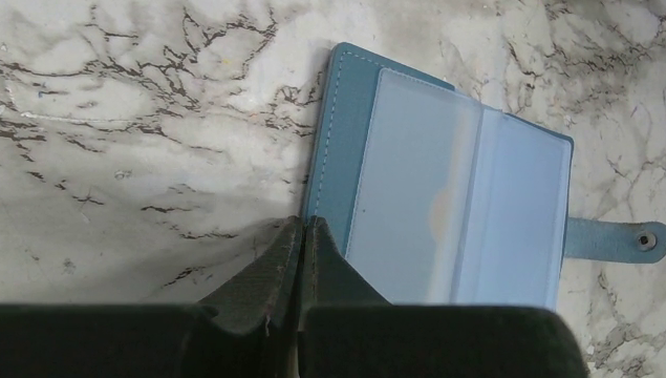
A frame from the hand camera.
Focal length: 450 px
Prompt: Estimate the true distance between the surface at [228, 50] and the surface at [294, 259]. (Unit: m)
Response: 0.071 meters

Prompt: Estimate the true distance between the surface at [99, 180] and the surface at [187, 238]. (Unit: m)
Response: 0.029 meters

Prompt: Estimate the true distance between the surface at [165, 15] and the surface at [112, 3]. (Unit: m)
Response: 0.014 meters

Prompt: Quick one: how much further out is the surface at [552, 295] than the surface at [294, 259], in m?
Response: 0.129 meters

Prompt: Camera-to-surface at [112, 3] range, in m?
Response: 0.119 meters

